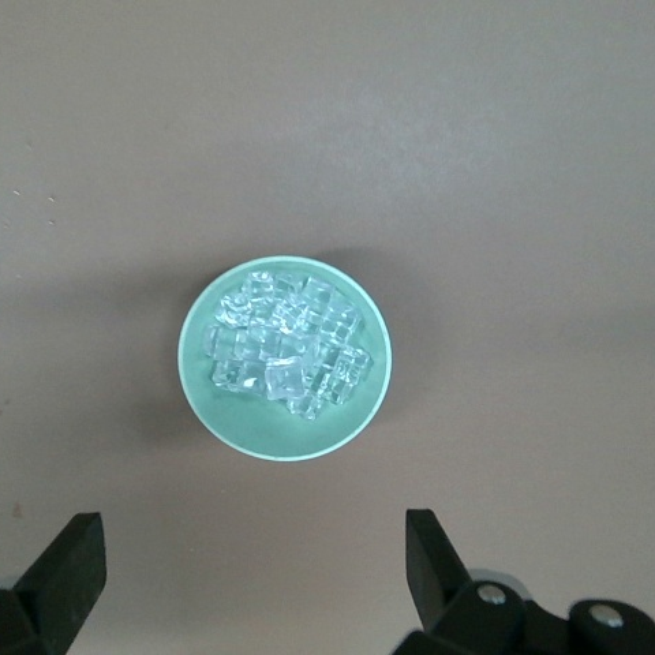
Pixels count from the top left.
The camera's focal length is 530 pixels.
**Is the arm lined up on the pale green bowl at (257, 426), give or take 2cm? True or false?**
false

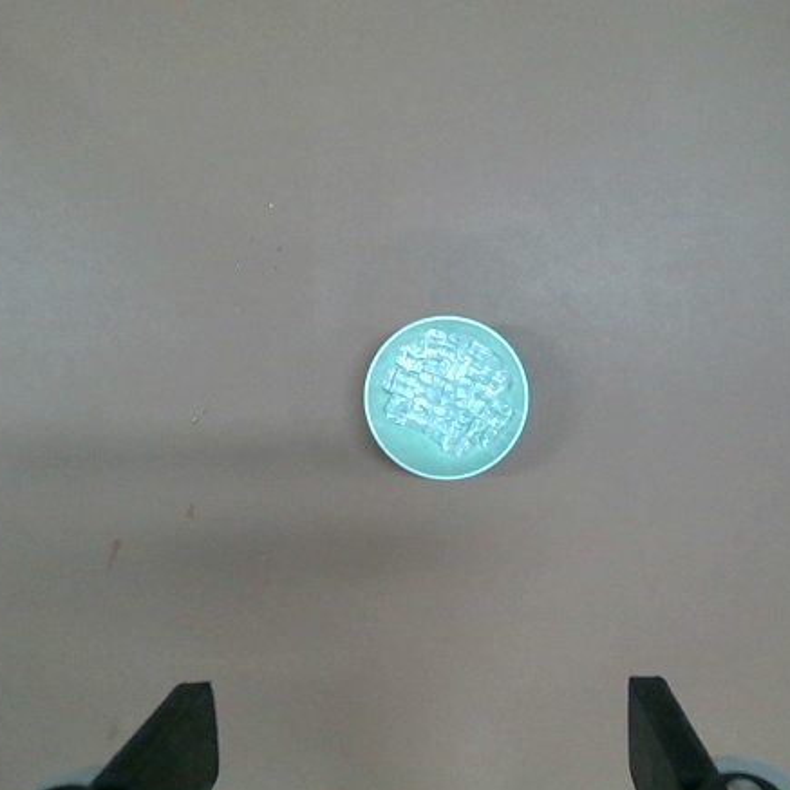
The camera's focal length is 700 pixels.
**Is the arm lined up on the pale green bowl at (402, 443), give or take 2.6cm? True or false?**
false

